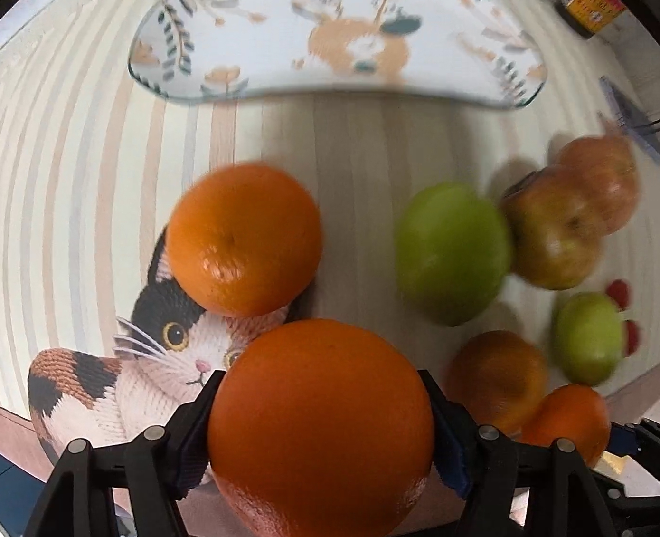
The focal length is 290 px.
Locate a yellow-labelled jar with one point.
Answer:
(590, 6)

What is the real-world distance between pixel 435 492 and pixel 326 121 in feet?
0.761

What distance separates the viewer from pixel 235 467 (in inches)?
2.33

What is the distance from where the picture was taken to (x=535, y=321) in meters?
0.144

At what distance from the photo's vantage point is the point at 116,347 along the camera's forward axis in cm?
13.4

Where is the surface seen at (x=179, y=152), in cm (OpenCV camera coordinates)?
(-8.4, -6.8, 14.0)

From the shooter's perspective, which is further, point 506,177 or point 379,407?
point 506,177

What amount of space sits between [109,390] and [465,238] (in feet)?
0.689

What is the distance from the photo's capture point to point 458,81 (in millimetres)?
135

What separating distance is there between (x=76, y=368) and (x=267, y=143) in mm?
190

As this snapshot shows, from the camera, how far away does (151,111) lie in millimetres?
140

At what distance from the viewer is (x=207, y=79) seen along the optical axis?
12.9cm

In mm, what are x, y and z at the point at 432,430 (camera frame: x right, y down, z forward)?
(31, 47, 72)

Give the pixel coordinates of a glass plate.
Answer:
[336,34]

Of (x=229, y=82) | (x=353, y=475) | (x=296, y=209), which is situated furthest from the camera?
(x=229, y=82)

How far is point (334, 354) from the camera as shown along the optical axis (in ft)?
0.232

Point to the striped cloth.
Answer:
[79,162]

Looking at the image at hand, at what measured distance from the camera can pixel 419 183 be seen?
0.471ft

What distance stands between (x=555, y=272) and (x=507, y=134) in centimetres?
9.8

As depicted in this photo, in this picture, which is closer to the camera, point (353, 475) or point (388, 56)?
point (353, 475)
